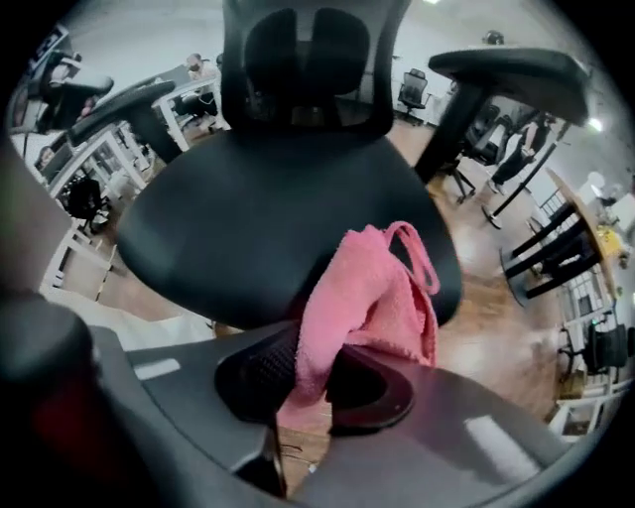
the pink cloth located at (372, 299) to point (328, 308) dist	3 centimetres
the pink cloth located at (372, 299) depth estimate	9 centimetres
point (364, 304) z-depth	9 centimetres
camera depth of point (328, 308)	9 centimetres
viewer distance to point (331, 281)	9 centimetres
